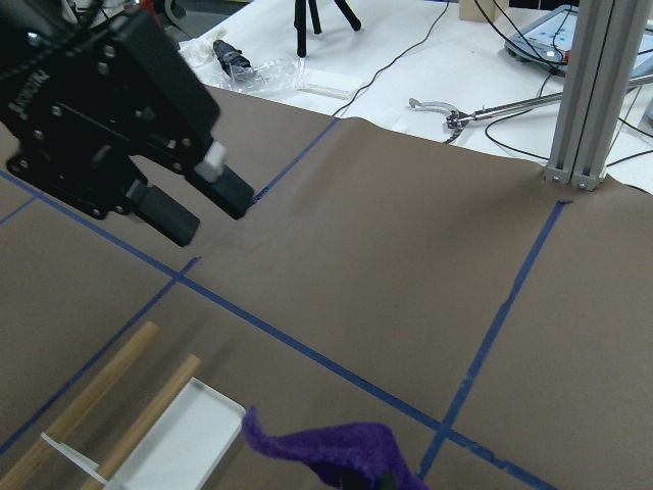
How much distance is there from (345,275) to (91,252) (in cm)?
41.1

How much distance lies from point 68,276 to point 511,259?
628 mm

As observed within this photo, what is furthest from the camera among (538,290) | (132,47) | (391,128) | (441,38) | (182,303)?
(441,38)

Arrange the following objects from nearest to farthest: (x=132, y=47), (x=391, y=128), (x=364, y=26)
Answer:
(x=132, y=47) < (x=391, y=128) < (x=364, y=26)

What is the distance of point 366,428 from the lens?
0.178 meters

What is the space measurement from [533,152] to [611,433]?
551mm

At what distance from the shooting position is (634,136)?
0.791 meters

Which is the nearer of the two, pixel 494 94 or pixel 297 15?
pixel 494 94

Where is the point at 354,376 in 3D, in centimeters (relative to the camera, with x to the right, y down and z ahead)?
(2.9, 14.4, 51.2)

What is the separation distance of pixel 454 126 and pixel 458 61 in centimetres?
26.0

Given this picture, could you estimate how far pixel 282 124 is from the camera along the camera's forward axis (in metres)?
0.870

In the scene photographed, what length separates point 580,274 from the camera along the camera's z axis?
0.543m

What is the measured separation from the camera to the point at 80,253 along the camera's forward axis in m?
0.737

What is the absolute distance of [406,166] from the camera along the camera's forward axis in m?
0.727

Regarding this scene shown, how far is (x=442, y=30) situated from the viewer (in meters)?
1.219

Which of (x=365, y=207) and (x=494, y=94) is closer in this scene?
(x=365, y=207)

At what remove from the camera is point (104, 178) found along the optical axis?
0.995 feet

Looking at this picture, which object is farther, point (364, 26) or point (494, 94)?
point (364, 26)

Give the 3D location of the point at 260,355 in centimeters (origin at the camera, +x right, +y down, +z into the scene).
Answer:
(-7.9, 13.2, 55.3)

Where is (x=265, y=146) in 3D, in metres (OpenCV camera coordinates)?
(-0.109, -0.171, 0.833)

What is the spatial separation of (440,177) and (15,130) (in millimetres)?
547

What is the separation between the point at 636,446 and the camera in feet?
1.365

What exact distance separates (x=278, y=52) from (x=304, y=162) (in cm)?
65.8
